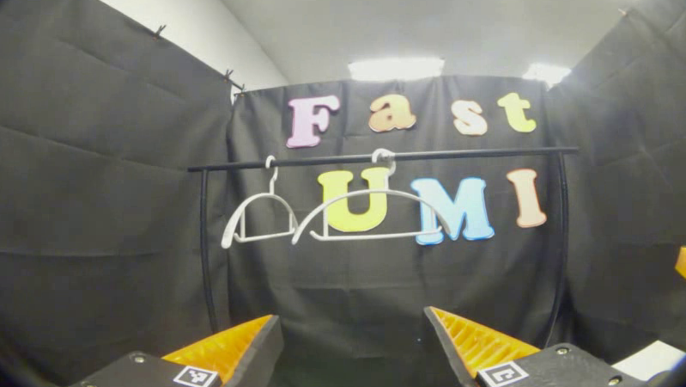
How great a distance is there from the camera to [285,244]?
121.6 centimetres

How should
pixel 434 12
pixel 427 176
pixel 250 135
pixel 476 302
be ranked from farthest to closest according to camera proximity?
pixel 434 12
pixel 250 135
pixel 427 176
pixel 476 302

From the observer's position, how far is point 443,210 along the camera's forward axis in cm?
112.6

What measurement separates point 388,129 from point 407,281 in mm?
831

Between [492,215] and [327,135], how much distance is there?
0.93m

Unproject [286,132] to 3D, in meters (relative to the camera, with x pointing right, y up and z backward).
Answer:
(-0.313, 0.380, -1.448)

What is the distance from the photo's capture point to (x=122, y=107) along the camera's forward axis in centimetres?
81.4

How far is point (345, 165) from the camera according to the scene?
131.7 centimetres

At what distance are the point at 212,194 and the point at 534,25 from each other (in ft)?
9.82

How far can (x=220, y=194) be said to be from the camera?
1.34m

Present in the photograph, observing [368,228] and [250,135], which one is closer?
[368,228]

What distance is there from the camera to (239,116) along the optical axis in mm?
1545

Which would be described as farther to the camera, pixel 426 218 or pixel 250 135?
pixel 250 135

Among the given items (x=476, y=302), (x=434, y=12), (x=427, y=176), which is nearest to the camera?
(x=476, y=302)

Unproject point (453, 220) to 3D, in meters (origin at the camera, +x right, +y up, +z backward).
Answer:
(0.473, -0.138, -1.104)

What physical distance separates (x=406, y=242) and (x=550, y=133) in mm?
972

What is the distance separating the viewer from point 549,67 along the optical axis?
6.697ft

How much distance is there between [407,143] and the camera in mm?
1283

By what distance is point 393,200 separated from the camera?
3.905 ft

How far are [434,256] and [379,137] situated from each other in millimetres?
703

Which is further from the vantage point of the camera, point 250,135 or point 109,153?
point 250,135

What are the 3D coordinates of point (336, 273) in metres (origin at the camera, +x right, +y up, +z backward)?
(-0.029, -0.388, -1.118)

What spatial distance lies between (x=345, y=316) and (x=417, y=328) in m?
0.30
